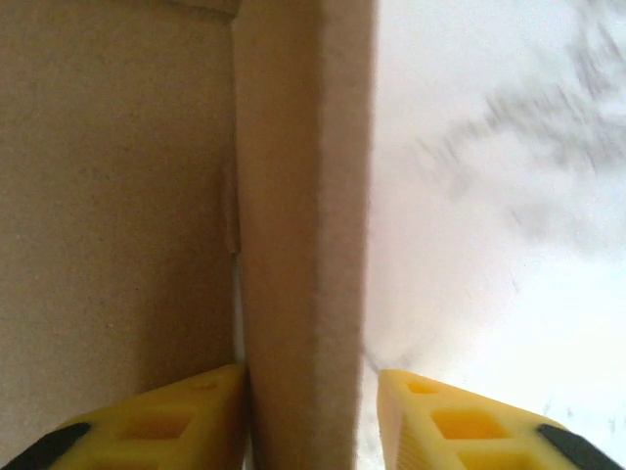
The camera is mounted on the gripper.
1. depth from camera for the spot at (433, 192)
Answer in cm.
10.6 centimetres
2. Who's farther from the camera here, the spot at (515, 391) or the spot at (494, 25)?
The spot at (515, 391)
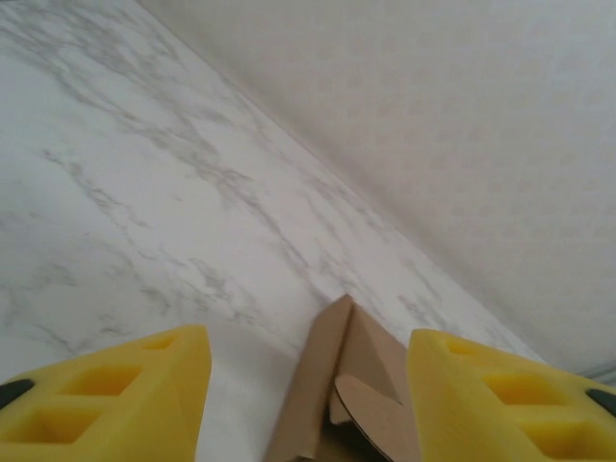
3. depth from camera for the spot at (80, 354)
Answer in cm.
23.0 centimetres
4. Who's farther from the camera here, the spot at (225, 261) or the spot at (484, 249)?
The spot at (484, 249)
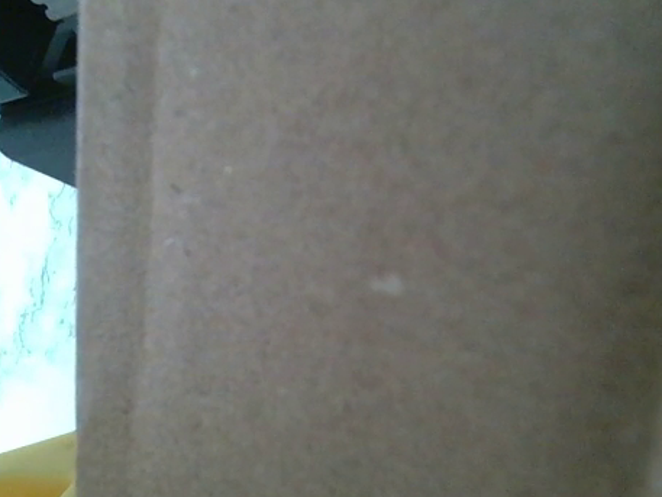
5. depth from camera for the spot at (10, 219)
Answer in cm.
26.8 centimetres
